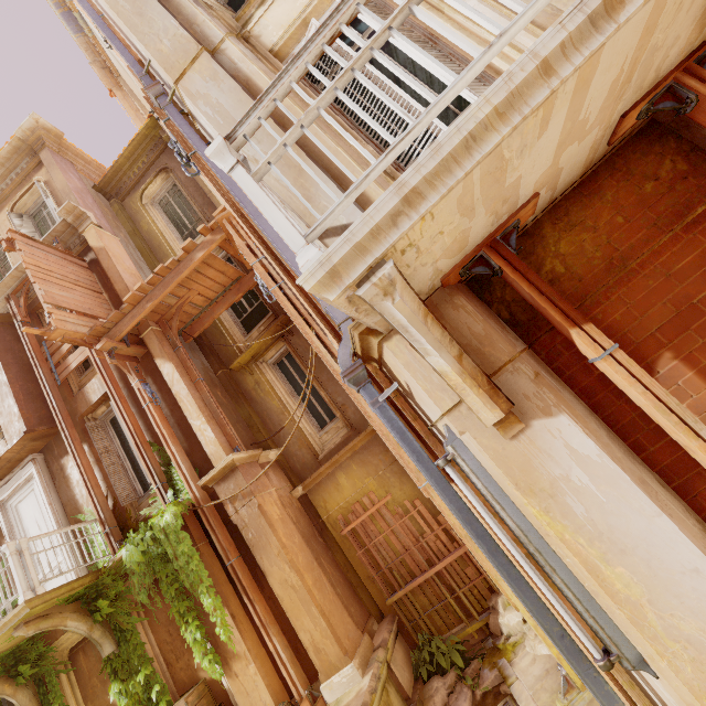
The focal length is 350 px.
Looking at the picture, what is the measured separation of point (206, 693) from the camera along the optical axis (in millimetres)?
6777

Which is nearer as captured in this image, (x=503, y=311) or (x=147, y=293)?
(x=503, y=311)

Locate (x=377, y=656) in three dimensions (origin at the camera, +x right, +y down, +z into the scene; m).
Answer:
(0.44, 5.34, 6.20)

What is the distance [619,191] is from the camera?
8.74 ft

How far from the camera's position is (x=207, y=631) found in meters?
6.76

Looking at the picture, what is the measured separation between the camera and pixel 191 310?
925 cm

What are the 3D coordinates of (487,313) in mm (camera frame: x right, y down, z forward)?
(1023, -299, 2693)

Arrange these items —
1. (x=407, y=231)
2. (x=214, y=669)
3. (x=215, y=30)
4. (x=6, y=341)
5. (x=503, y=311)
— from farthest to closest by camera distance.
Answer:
1. (x=6, y=341)
2. (x=214, y=669)
3. (x=215, y=30)
4. (x=503, y=311)
5. (x=407, y=231)

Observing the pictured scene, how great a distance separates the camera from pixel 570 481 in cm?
223

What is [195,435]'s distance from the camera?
7.99 metres

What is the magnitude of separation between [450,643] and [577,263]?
753 centimetres

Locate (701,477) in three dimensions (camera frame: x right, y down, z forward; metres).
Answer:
(2.28, 0.81, 2.31)

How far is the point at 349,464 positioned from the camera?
8.25 meters

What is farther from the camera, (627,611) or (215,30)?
(215,30)

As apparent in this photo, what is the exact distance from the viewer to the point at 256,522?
6.85 meters

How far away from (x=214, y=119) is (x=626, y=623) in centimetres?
549

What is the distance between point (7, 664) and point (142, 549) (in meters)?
3.79

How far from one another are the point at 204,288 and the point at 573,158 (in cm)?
843

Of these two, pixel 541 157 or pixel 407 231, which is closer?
pixel 407 231

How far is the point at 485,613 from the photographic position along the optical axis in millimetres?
6871

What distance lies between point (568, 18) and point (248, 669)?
359 inches

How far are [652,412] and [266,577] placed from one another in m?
6.85

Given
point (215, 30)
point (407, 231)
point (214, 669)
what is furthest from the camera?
point (214, 669)
